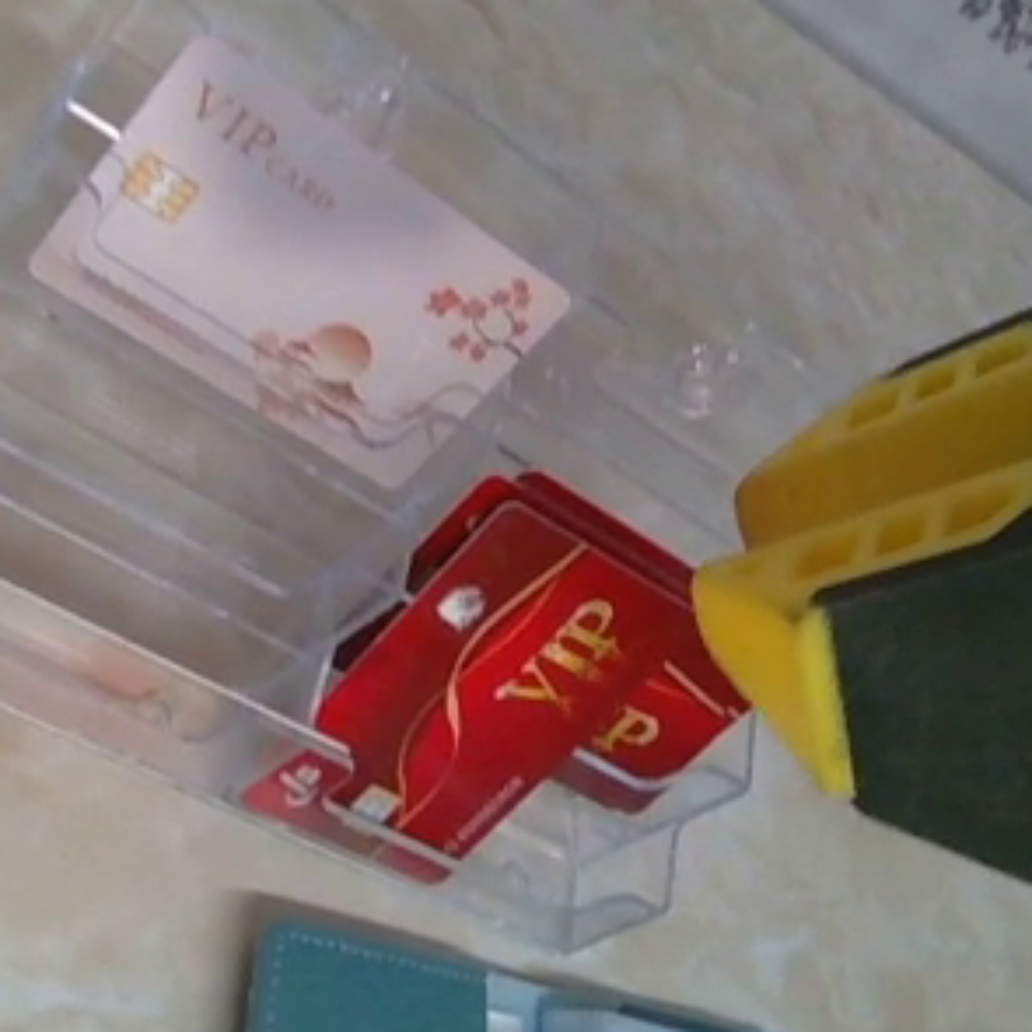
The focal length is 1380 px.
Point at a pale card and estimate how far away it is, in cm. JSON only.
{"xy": [299, 260], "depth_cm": 24.7}
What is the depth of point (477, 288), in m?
0.254
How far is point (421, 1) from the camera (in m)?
0.439
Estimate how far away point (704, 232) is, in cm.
48.9
